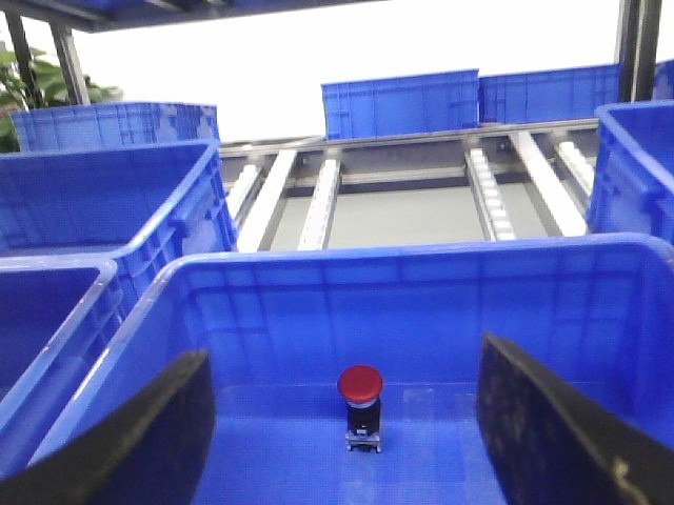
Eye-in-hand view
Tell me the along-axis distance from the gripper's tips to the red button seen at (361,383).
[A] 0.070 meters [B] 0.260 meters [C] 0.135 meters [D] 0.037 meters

B

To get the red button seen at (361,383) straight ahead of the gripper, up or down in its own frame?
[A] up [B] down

B

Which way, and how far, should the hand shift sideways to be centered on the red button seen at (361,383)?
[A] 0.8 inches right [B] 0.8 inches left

A

